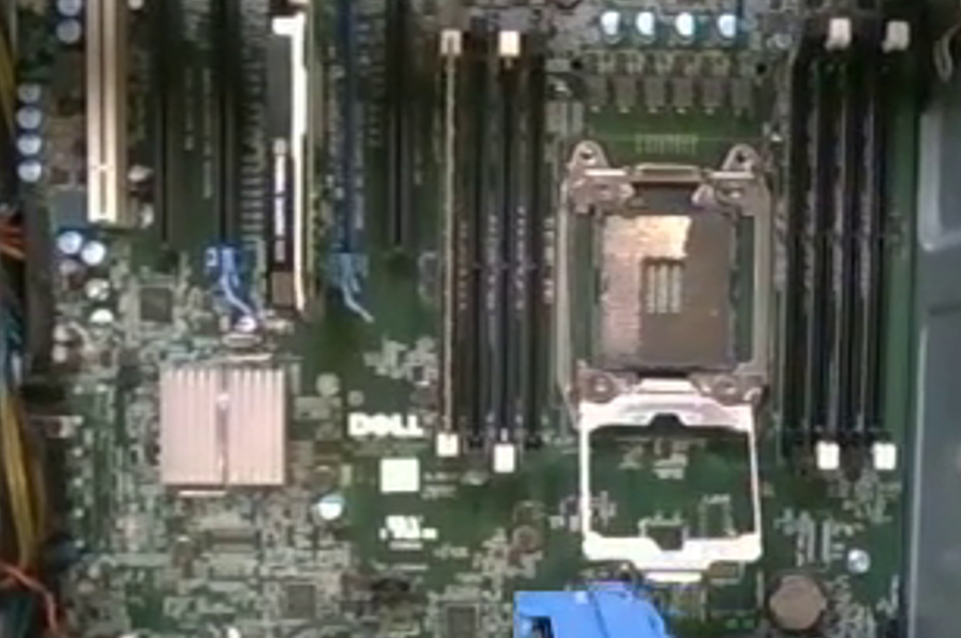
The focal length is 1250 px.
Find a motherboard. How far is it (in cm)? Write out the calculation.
Position in the image: (467, 207)
Opposite edges: (53, 254), (910, 262)
Span in pixels = sqrt((910 - 53)^2 + (262 - 254)^2) = 857 px
Physical span ≈ 31.5 cm
Depth = focal length * physical span / span in pixels = 1250 * 31.5 / 857 = 45.9 cm
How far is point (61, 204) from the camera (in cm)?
44.6
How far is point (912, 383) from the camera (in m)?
0.462
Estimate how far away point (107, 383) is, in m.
0.455
